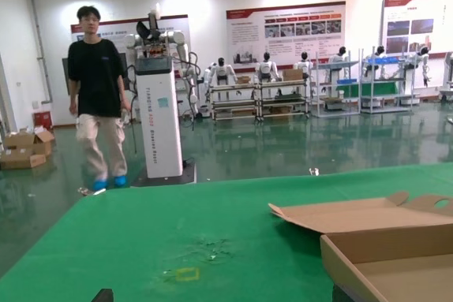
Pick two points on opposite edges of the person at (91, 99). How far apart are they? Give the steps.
Actual span ~ 50.2 cm
Edge pixels: (70, 103), (125, 94)
Span in the image = sqrt((125 - 70)**2 + (103 - 94)**2) = 56 px
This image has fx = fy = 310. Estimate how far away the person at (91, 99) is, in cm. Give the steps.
Distance from the camera = focal length * actual span / span in the image = 310 * 50.2 / 56 = 277.9 cm
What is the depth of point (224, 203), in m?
0.792
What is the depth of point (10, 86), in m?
5.969
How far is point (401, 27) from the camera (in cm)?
619.3
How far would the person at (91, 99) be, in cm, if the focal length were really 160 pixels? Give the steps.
Distance from the camera = focal length * actual span / span in the image = 160 * 50.2 / 56 = 143.4 cm
